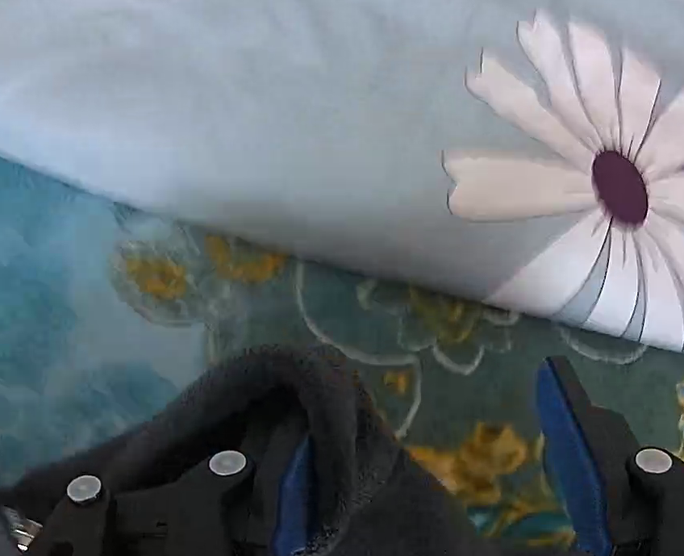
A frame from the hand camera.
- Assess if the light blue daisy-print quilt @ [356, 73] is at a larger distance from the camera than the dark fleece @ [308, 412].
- yes
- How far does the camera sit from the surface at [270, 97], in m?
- approximately 0.222 meters
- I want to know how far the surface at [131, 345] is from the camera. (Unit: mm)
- approximately 207 millimeters
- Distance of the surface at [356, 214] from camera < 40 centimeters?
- yes
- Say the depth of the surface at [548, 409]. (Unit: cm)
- approximately 10.1 centimeters
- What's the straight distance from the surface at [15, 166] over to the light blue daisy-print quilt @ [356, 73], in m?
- approximately 0.201 meters
